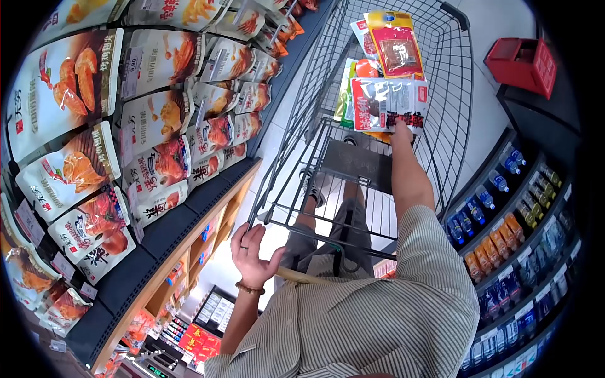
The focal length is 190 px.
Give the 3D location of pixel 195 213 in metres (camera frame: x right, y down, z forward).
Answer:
(-0.443, 0.107, 0.820)

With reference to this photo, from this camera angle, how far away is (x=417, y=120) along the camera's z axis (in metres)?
0.58

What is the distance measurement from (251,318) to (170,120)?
0.58 m

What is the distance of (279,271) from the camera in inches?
16.25

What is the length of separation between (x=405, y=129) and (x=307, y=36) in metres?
0.78

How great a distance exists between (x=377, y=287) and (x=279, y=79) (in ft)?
3.56

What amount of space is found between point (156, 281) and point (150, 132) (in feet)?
1.81

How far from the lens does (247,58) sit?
0.61 m

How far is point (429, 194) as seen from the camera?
0.33 meters

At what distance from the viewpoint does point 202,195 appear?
904 mm

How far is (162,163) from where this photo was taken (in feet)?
1.68

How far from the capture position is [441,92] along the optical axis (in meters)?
0.43

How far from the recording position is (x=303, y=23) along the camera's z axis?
765 mm

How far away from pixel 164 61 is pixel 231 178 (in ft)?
2.71

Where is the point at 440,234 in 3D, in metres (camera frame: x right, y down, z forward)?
(0.239, 0.070, 0.237)

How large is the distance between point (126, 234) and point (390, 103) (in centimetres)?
103.5

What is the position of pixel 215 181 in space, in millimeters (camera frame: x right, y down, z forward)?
(-414, -45, 1007)

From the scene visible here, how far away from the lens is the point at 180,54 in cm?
33.9
